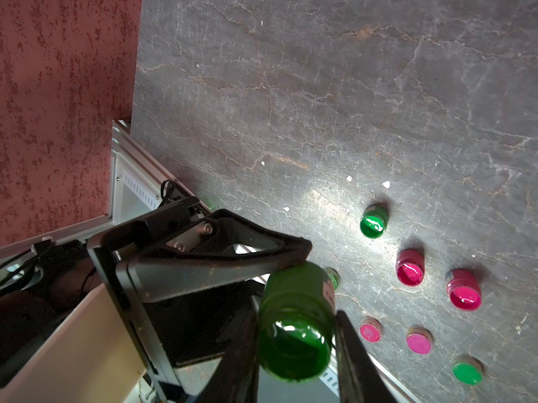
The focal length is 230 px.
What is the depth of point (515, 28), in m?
0.206
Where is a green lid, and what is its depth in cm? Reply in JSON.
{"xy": [467, 367], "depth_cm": 29.8}
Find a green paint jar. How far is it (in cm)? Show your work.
Position in the image: (296, 319)
Endpoints: (258, 320), (334, 323)
Size in pixels = sqrt((334 - 258)^2 + (323 - 320)^2) = 76 px
True size: about 2.9 cm
Distance = focal length * true size / size in pixels = 230 * 2.9 / 76 = 8.8 cm
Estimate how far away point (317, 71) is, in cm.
29.4
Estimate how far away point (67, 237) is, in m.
0.571
